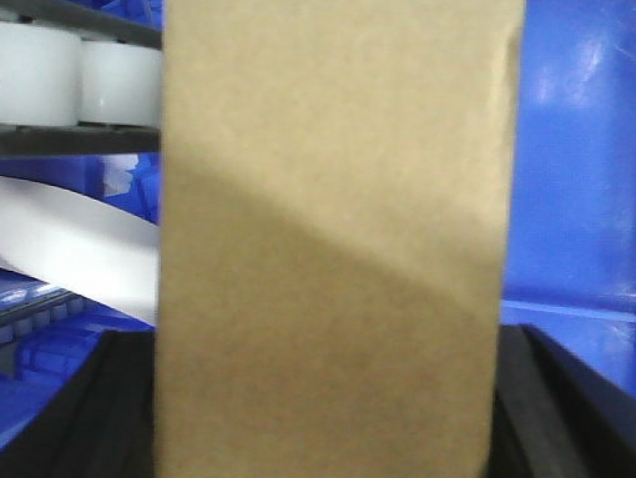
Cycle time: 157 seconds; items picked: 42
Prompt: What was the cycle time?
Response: The cycle time was 157 seconds.

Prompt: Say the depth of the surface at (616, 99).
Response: About 26.5 cm

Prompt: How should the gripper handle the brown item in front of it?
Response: Grip it gently but firmly by its sides so it doesn't get crushed or slip.

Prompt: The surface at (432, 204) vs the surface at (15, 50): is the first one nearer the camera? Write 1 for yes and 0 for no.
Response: 1

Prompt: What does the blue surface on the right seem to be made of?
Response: Smooth, shiny plastic

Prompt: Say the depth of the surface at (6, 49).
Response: About 10.3 cm

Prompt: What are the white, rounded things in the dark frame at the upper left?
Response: They look like white rollers set in a dark rail.

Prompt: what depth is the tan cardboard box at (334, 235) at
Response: About 8.4 cm

